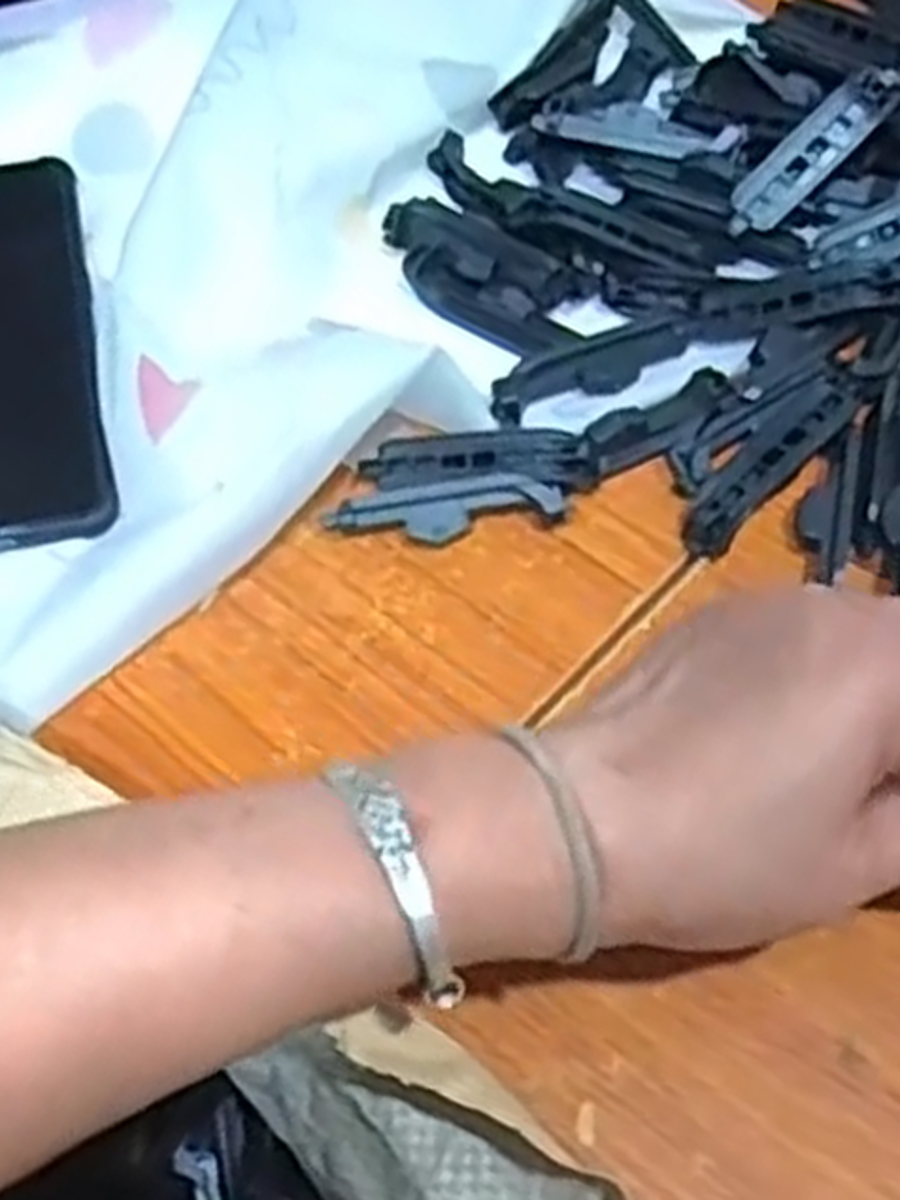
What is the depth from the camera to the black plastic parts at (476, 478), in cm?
45.9
